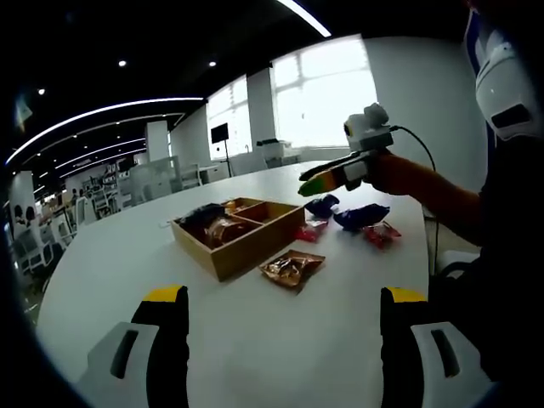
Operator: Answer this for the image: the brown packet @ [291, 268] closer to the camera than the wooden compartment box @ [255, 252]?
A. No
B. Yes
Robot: B
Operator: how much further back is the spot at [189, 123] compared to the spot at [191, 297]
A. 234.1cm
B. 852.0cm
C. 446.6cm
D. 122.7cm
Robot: C
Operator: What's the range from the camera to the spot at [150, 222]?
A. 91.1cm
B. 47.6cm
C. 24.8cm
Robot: B
